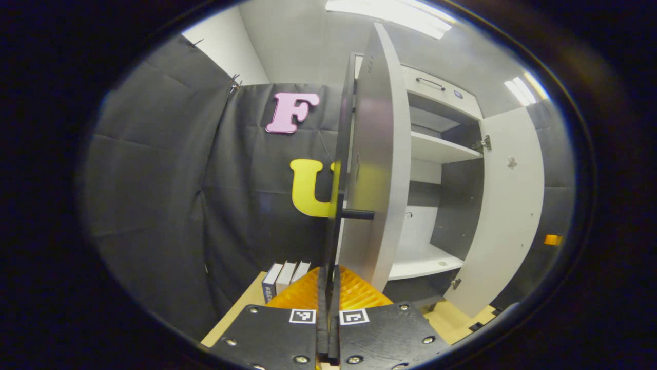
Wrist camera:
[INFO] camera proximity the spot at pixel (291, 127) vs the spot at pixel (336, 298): The spot at pixel (336, 298)
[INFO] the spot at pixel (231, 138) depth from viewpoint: 544 mm
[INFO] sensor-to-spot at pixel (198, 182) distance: 518 mm
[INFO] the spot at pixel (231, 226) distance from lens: 525 mm
